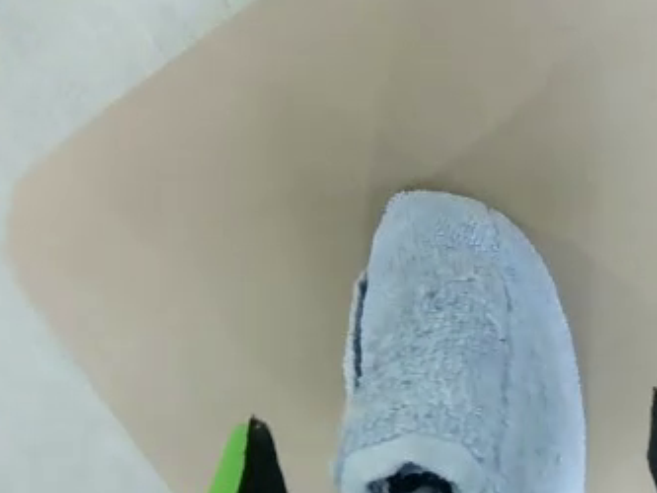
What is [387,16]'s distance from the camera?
0.265m

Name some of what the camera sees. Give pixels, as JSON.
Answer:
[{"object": "blue cone", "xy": [458, 393]}]

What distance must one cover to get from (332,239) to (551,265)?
0.092 m

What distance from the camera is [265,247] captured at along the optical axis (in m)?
0.311

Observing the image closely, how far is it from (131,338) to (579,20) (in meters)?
0.251

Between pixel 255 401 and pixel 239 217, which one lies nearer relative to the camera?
pixel 239 217

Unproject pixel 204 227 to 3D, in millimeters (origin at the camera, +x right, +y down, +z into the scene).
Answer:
(-55, -8, 314)

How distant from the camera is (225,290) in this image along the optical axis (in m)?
0.323

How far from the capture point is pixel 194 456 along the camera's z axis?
36.2 cm

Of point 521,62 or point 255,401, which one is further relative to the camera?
point 255,401

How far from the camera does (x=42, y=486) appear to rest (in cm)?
166.5

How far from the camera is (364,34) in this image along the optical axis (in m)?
0.270

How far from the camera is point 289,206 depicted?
0.990 ft

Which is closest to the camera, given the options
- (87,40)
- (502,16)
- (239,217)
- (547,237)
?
(502,16)

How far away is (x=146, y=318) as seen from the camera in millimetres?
338

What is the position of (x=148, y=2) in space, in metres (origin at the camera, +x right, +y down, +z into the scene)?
(-0.314, -0.414, 1.158)

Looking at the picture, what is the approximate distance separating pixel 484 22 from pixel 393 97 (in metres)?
0.046

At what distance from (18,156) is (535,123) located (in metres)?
1.275
